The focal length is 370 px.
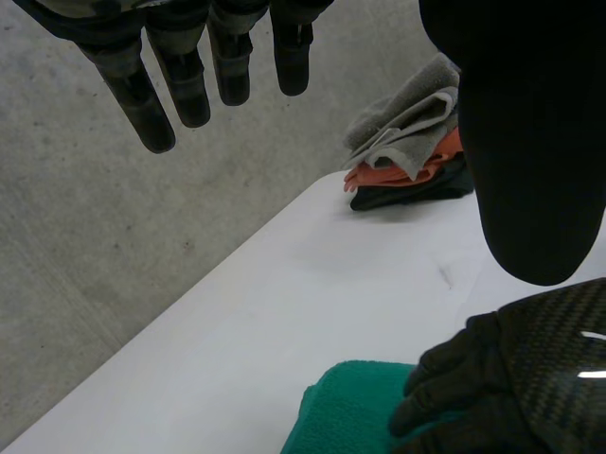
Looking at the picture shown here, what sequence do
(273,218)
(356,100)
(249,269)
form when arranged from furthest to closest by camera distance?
(356,100), (273,218), (249,269)

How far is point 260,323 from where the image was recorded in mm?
509

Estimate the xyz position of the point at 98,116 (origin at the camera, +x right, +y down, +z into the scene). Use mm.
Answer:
(-359, -198, 644)

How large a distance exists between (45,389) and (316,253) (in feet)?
1.566

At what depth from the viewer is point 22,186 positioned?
56.6 cm

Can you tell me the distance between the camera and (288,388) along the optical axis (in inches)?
14.94

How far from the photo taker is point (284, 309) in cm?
51.3

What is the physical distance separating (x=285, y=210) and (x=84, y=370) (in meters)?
0.519

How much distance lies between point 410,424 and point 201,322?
1.512 ft

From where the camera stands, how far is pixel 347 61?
44.82 inches

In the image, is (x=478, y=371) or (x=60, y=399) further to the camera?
(x=60, y=399)

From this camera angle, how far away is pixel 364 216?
2.173ft

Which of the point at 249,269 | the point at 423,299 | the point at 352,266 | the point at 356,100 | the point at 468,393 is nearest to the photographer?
the point at 468,393

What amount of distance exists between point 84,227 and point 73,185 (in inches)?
2.81

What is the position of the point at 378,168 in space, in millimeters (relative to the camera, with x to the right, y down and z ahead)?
(116, -96, 581)

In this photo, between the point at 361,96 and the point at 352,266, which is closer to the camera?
the point at 352,266

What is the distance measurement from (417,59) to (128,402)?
58.20 inches

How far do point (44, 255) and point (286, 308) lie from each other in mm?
398

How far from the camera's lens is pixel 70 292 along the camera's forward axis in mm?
605

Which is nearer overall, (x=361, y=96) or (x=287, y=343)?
(x=287, y=343)

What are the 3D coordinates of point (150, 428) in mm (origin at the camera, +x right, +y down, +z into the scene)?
(-176, 227, 421)

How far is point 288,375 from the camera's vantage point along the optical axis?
39.6cm

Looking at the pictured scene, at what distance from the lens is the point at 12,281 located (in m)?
0.554
